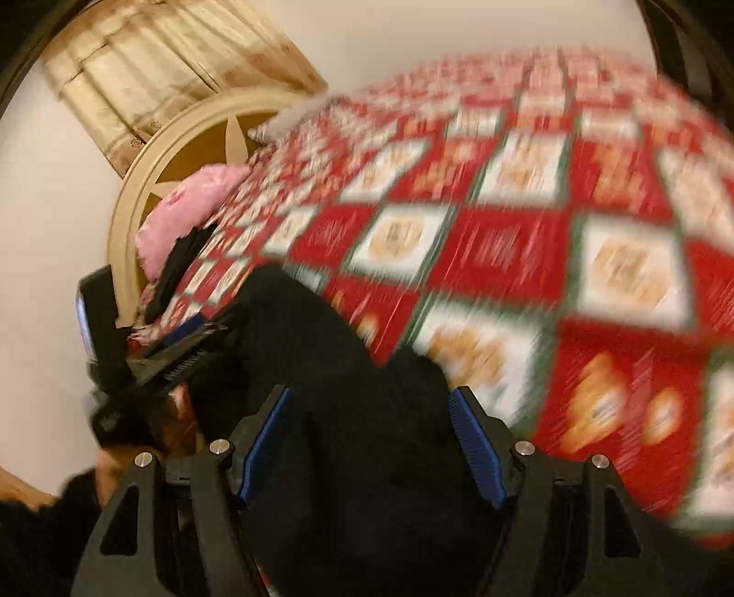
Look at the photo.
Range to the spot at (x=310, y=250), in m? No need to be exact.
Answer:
0.31 m
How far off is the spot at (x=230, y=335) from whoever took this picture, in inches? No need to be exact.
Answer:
9 in
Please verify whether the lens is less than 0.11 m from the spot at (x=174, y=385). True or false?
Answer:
False
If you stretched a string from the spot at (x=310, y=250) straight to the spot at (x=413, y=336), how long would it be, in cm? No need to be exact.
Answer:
18 cm
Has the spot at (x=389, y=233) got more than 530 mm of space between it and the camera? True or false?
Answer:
False
